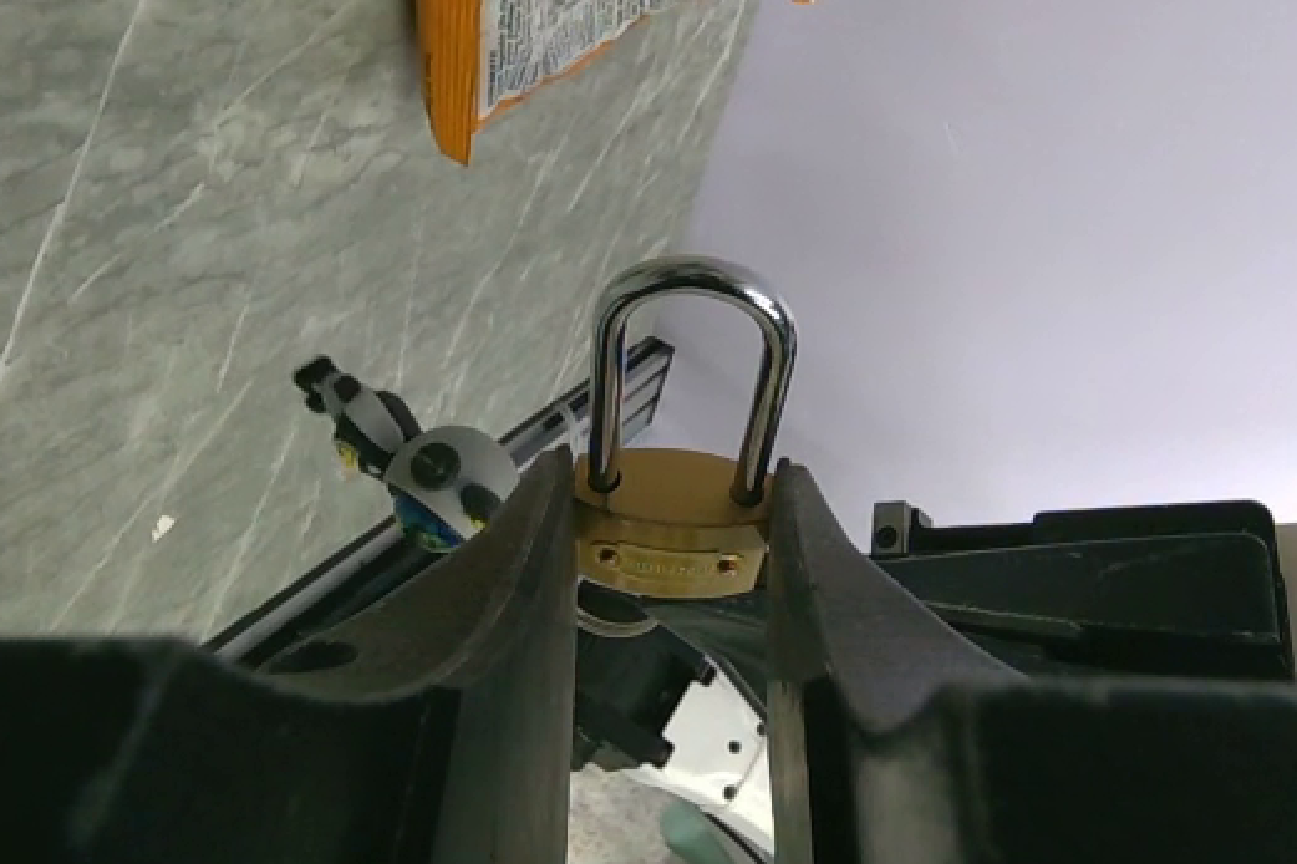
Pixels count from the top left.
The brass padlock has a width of 26 mm.
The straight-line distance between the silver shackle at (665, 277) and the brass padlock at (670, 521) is 37 mm.
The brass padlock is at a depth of 136 mm.
